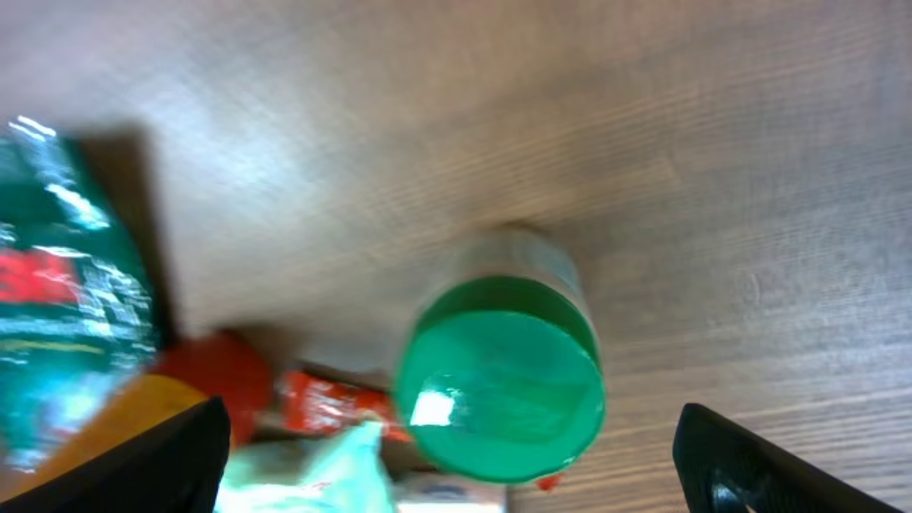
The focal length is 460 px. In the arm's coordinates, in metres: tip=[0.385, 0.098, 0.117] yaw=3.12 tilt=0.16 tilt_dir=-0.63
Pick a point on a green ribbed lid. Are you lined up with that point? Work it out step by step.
Green ribbed lid: at (499, 392)
Where the gripper would land: (472, 324)
Gap right in the image ≈ 0.009 m
Gap up in the image ≈ -0.021 m
Image right, in the arm's axes = (cos(yaw), sin(yaw)) = (cos(3.12), sin(3.12)) = (-1.000, 0.022)
Image up, in the arm's axes = (-sin(yaw), cos(yaw)) = (-0.022, -1.000)
Move = gap right × image right + gap up × image up = 0.009 × (-1.000, 0.022) + (-0.021) × (-0.022, -1.000) = (-0.009, 0.021) m
Target = tip + move = (0.385, 0.098) + (-0.009, 0.021) = (0.376, 0.119) m
Length of the move = √((-0.009)² + 0.021²) = 0.023 m
Lined up (within 0.02 m)? 0.023 ≥ 0.02, so no
